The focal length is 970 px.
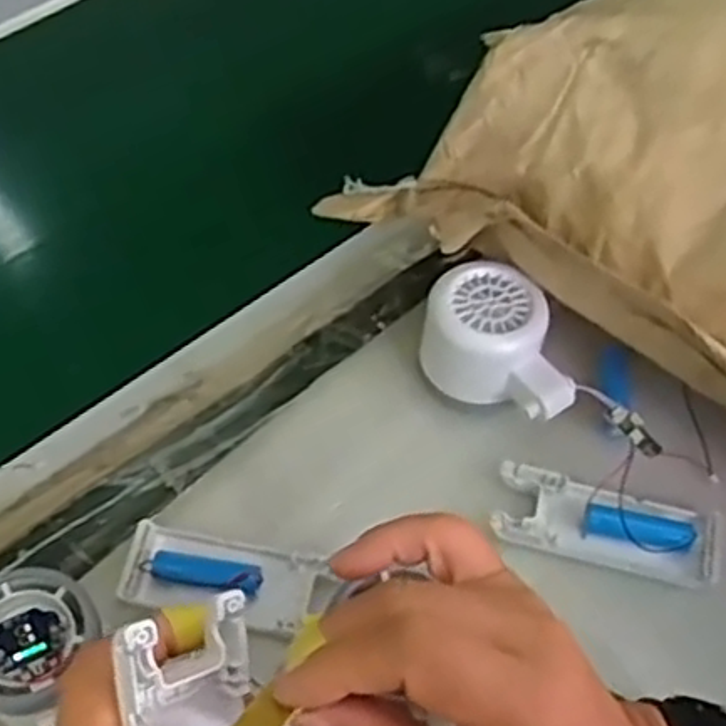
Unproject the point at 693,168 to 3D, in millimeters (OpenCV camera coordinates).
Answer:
(125, -73, 376)

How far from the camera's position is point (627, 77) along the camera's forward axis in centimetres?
39.1

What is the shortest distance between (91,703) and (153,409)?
253 millimetres

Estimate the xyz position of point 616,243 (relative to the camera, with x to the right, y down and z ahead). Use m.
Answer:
(0.104, -0.048, 0.404)

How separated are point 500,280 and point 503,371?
45mm

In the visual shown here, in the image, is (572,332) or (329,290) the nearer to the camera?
(572,332)

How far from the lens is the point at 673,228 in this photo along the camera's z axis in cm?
38.6

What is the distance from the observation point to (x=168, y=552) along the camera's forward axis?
0.432m

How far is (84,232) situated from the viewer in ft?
2.683

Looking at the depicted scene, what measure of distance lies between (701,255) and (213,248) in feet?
1.590

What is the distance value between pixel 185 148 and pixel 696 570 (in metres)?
0.524

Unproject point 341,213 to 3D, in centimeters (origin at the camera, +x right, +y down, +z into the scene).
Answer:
(-1.0, -7.0, 47.5)

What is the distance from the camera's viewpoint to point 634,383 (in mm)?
488

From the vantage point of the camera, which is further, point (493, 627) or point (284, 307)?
point (284, 307)

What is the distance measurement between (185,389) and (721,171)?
0.281 meters

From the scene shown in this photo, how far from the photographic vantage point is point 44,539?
0.457 metres

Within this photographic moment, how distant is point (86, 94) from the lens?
2.581 feet

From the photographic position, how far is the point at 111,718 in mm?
263

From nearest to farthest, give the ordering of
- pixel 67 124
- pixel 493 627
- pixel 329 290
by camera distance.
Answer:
1. pixel 493 627
2. pixel 329 290
3. pixel 67 124

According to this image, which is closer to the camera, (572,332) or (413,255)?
(572,332)

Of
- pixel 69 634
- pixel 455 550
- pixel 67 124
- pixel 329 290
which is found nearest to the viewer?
pixel 455 550

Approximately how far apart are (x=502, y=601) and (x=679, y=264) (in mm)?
174

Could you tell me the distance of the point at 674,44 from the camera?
384 mm
